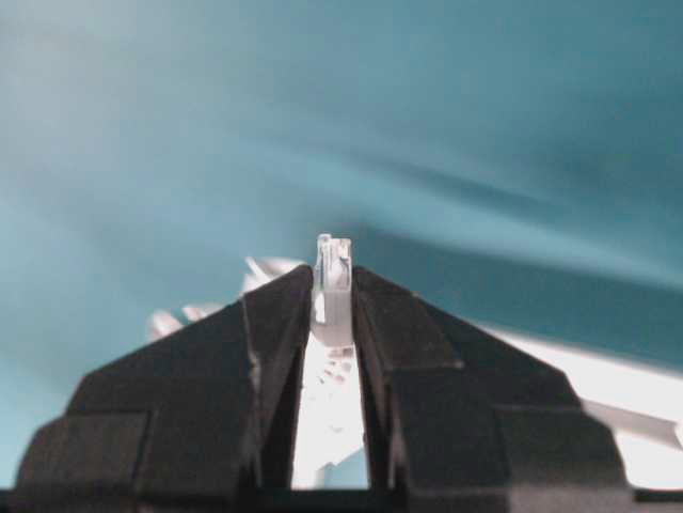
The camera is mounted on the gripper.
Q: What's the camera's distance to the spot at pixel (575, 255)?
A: 8.5 in
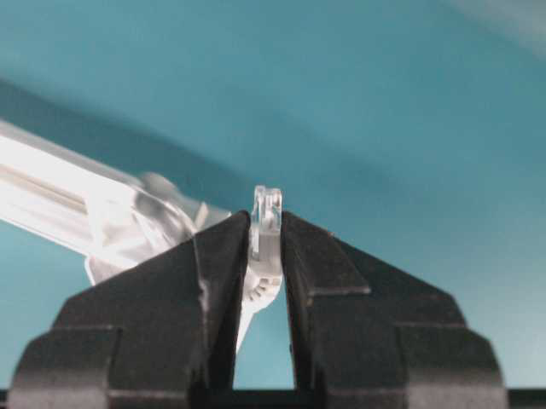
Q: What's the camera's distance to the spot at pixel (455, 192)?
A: 8.9 in
